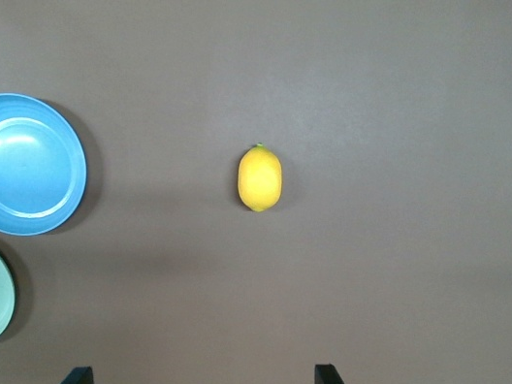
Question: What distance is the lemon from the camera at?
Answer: 493 mm

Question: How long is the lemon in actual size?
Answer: 93 mm

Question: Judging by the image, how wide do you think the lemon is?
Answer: 57 mm

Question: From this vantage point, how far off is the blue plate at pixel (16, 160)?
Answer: 545 mm

